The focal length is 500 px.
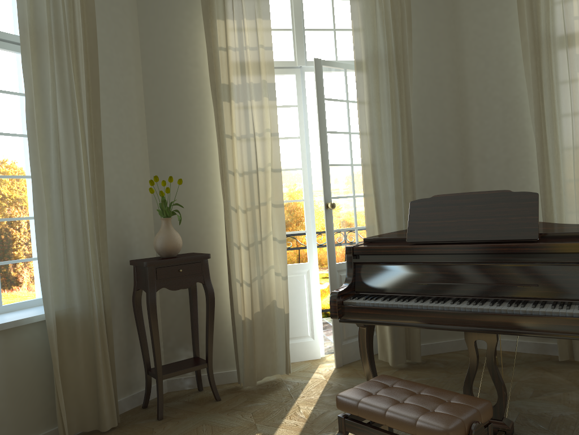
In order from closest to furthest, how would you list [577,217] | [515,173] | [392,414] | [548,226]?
[392,414], [548,226], [577,217], [515,173]

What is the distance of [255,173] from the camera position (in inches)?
160

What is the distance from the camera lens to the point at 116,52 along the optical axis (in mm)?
3841

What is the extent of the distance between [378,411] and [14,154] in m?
2.93

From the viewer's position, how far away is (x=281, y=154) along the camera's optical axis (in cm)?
460

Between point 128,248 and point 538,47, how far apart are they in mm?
3652

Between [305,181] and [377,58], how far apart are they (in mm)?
1244

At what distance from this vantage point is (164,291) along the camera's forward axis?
161 inches

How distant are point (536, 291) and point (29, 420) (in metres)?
3.09

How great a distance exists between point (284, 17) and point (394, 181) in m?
1.82

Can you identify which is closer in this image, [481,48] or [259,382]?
[259,382]

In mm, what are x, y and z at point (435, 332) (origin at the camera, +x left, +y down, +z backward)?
(-1336, 1046, -4583)

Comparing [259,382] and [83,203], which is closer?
[83,203]

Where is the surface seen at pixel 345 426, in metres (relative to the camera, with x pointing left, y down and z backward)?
(-0.25, 0.95, -2.28)

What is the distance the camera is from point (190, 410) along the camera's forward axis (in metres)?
3.67

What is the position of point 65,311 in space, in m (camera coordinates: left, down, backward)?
(1.45, 0.61, -3.26)

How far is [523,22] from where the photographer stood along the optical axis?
4.14 meters

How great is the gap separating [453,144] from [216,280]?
96.9 inches

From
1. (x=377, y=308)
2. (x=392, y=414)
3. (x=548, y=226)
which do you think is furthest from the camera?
(x=548, y=226)

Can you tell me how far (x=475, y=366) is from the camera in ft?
9.86

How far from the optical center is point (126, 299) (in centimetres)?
381

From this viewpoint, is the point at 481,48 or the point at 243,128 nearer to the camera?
the point at 243,128

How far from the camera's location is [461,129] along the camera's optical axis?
4.62 m
